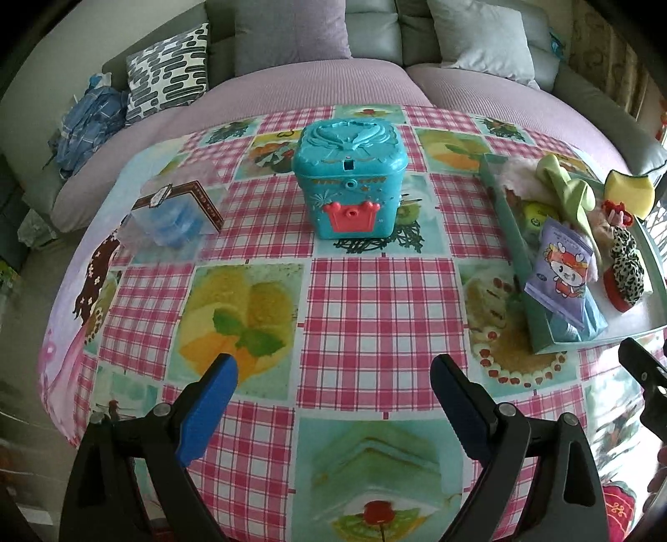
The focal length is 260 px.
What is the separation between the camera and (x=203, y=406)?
0.251 feet

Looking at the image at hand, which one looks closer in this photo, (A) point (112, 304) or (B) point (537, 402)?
(B) point (537, 402)

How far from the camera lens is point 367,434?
0.149 meters

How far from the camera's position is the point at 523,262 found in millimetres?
174

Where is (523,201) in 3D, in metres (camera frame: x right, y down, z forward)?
(0.197, -0.088, 0.199)

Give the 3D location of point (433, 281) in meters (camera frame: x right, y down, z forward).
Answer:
(0.083, -0.005, 0.200)

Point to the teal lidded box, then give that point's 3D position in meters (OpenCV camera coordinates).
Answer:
(350,178), at (0.012, -0.071, 0.158)

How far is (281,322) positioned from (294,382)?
49 mm

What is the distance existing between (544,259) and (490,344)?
0.267 feet

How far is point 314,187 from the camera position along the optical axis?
6.63 inches

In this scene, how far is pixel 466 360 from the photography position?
0.165 m

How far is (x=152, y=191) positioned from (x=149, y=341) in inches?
6.24

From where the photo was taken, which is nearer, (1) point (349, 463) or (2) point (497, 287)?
(1) point (349, 463)

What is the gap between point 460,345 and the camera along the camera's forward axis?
0.564ft

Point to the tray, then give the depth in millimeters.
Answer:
(537, 330), 152 millimeters

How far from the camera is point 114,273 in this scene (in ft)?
0.822

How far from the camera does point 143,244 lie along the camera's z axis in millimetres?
221

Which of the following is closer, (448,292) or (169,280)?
(448,292)

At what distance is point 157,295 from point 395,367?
241 mm
